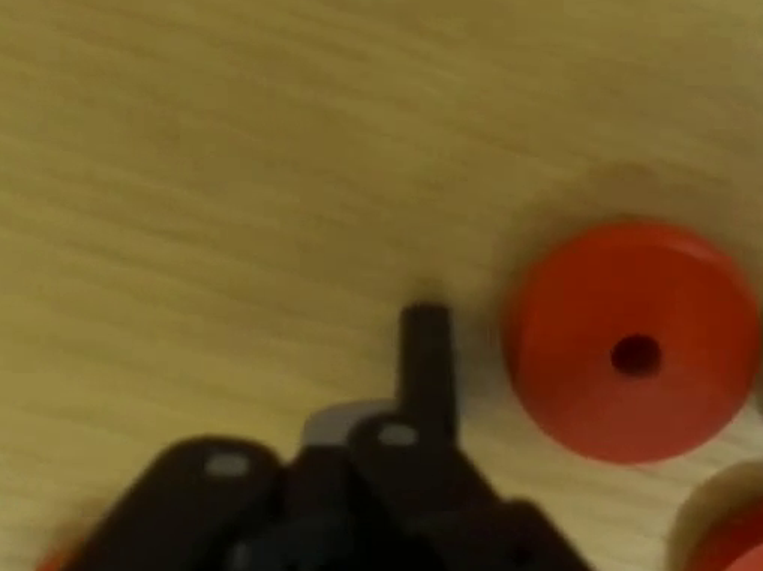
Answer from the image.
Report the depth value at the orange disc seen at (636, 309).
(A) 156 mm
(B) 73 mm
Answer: A
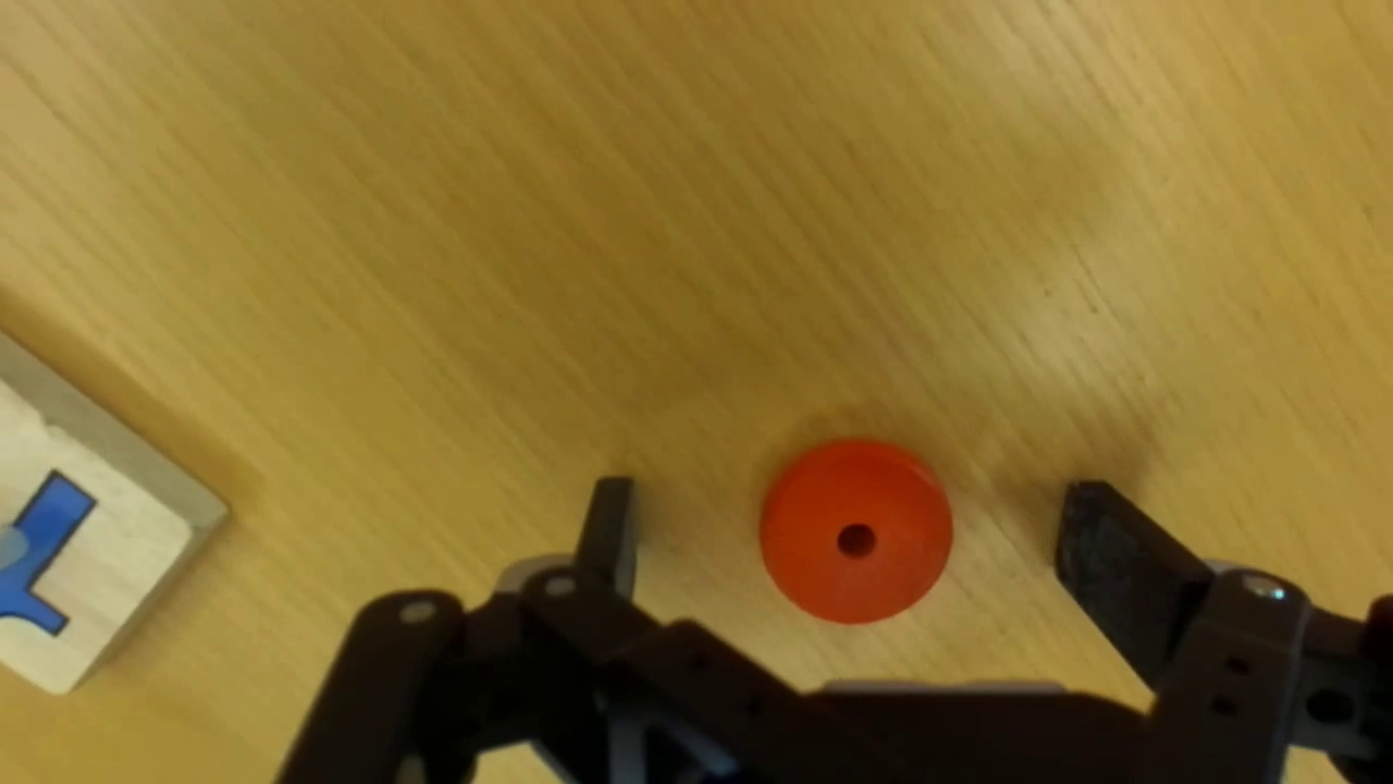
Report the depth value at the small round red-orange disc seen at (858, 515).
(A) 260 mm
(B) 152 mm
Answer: B
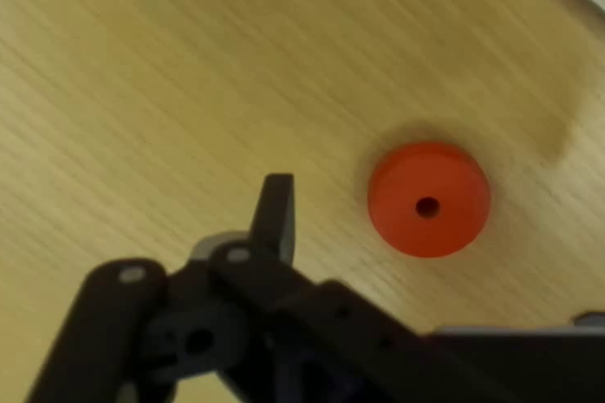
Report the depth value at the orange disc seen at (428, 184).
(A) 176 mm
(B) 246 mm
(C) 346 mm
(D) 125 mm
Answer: A
